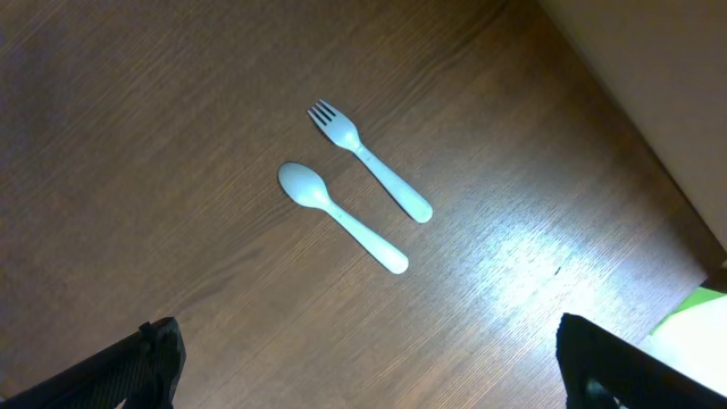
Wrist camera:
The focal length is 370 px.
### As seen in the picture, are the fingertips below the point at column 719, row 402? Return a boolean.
False

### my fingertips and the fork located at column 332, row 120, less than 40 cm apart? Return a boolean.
True

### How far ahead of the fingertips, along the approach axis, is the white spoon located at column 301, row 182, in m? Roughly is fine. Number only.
0.26

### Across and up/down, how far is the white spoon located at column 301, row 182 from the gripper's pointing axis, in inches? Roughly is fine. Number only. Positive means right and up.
[-2, -2]

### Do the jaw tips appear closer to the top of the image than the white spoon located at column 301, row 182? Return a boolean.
False

